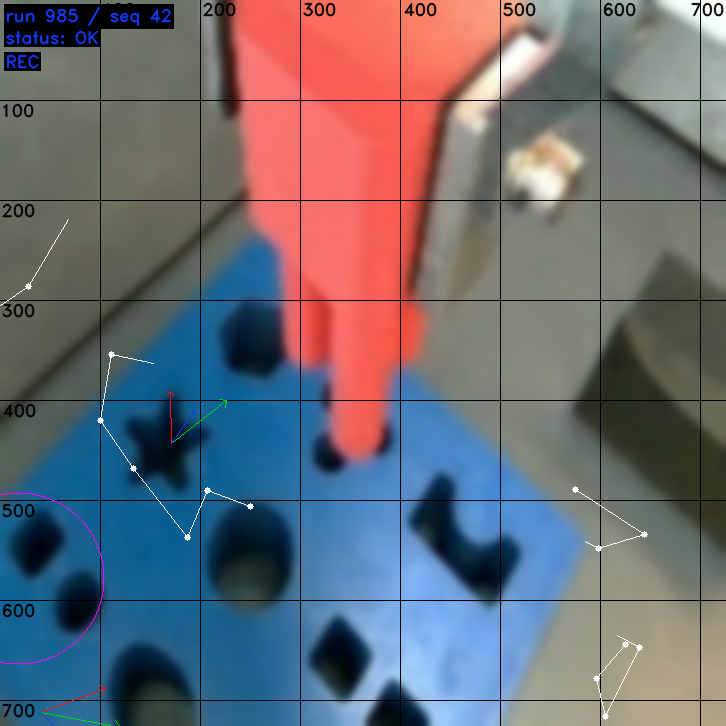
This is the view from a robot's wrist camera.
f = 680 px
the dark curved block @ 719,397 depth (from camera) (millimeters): 461
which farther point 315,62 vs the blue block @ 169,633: blue block @ 169,633
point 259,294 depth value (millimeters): 400
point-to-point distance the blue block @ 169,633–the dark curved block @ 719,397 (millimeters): 362
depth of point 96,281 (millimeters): 424
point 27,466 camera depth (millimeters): 390
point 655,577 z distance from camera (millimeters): 411
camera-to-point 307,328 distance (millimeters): 192
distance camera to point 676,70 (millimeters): 612
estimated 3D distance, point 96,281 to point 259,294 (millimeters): 115
